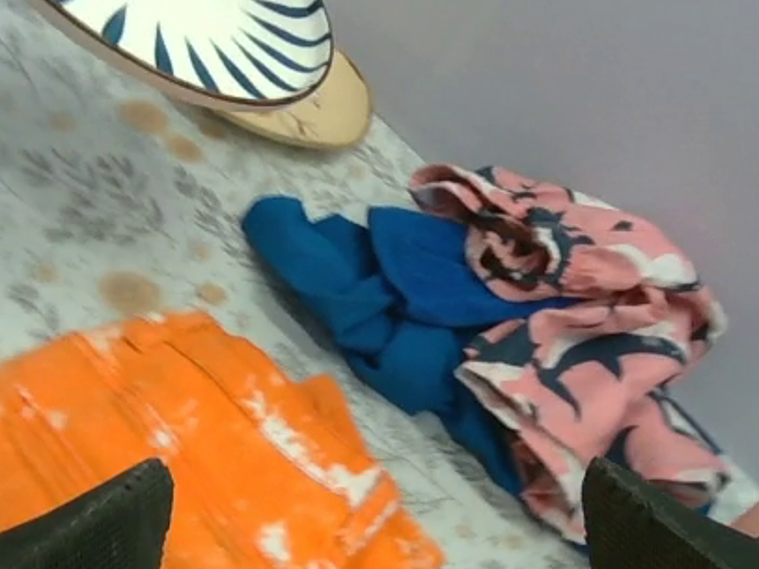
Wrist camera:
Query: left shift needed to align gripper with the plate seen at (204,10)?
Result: yes
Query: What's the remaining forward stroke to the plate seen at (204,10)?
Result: Looks like 0.296 metres.
